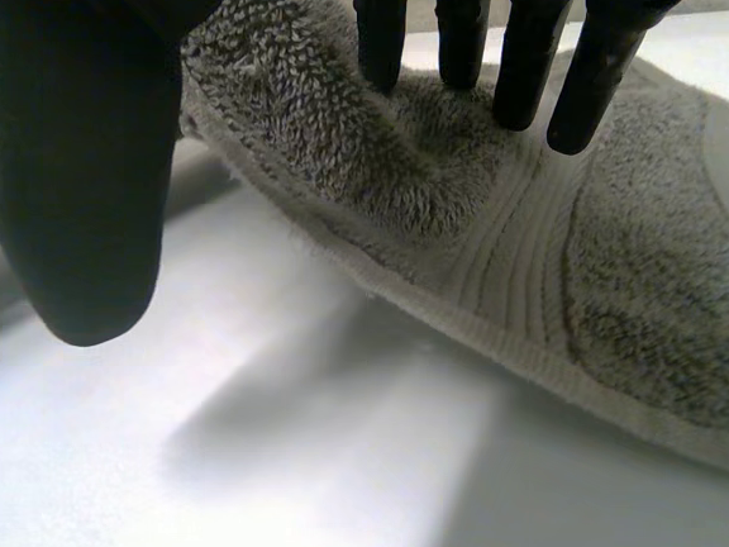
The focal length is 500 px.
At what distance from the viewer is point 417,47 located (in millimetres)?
627

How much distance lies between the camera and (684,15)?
0.541m

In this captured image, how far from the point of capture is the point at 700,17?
1.723 ft

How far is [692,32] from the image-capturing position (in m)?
0.486
